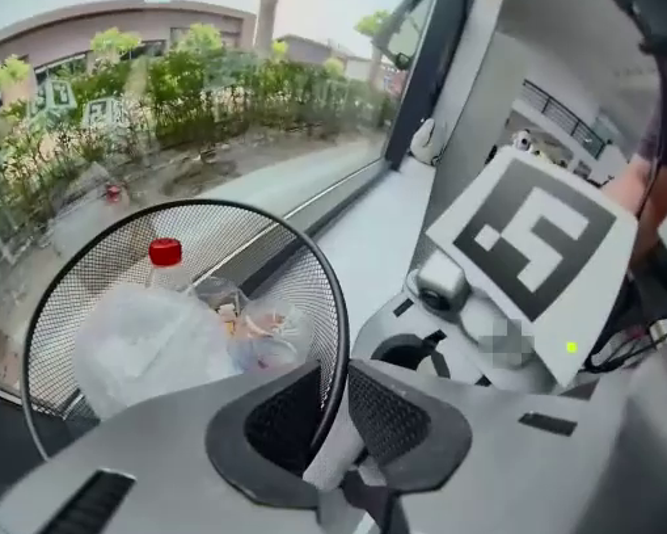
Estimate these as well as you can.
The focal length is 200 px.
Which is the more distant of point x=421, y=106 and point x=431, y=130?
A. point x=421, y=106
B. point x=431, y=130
B.
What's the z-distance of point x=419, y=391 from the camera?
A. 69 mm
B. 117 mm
A.
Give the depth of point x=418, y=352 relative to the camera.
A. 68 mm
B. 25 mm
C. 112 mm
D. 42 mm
C.
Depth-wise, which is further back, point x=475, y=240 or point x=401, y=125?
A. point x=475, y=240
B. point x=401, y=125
B.
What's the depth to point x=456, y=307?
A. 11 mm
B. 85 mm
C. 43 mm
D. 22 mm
B.
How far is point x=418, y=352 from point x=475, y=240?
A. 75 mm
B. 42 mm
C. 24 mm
A.
